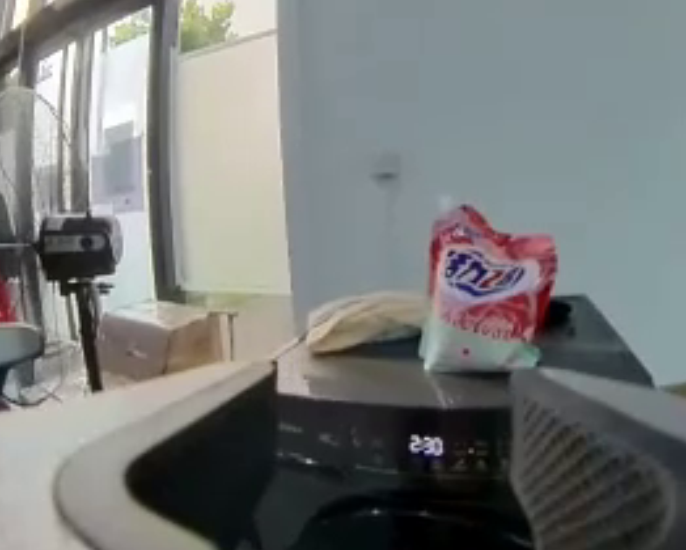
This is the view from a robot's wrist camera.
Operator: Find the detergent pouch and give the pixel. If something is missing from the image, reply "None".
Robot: (490, 289)
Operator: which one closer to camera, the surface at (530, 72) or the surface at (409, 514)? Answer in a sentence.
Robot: In this photo, of the surface at (530, 72) and the surface at (409, 514), the one closer to the camera is the surface at (409, 514).
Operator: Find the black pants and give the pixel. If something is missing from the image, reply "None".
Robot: None
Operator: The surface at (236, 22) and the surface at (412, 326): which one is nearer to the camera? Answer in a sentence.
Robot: Looking at the surface at (236, 22) and the surface at (412, 326), what sits nearer the lens is the surface at (412, 326).
